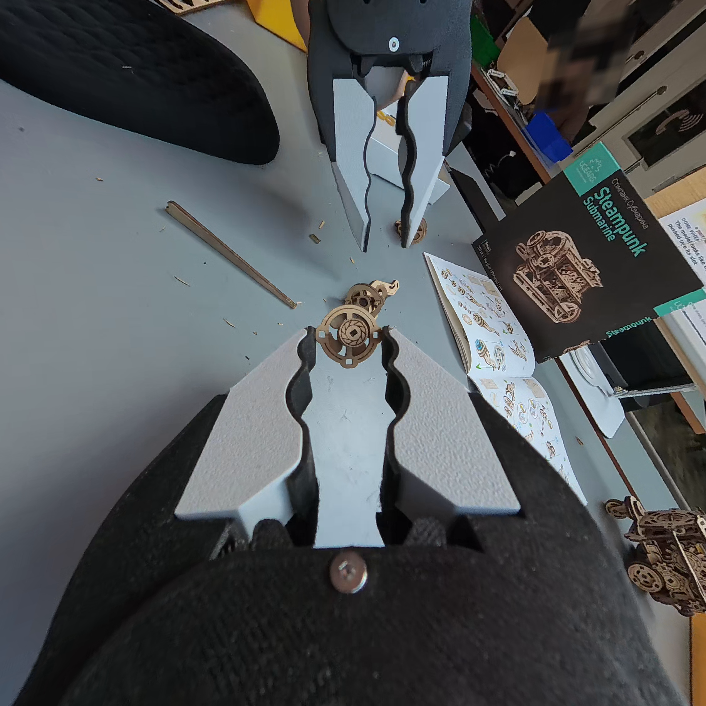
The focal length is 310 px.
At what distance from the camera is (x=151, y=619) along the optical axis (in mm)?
45

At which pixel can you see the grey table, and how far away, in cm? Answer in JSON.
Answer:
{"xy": [104, 307], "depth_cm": 15.0}

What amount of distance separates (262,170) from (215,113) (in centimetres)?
4.7

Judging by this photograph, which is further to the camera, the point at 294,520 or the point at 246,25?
the point at 246,25

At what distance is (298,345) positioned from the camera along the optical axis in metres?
0.117

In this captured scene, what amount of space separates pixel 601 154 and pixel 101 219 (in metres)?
0.468

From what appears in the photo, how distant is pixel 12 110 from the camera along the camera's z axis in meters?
0.163

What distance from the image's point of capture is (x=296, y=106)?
0.336m

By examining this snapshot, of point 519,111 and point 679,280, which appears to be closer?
point 679,280

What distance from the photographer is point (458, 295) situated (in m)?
0.353

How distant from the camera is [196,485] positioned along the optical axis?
2.66 inches

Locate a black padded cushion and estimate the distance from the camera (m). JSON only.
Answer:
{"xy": [124, 67], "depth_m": 0.194}

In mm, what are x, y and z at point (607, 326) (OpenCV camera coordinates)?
(290, -30, 354)

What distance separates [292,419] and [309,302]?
15.4 centimetres

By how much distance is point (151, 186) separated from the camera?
0.192m

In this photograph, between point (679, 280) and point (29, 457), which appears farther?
point (679, 280)

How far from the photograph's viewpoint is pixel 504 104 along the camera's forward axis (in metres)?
1.663

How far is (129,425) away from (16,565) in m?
0.053

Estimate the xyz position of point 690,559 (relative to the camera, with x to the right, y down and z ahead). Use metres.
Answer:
(0.325, 0.199, 0.295)
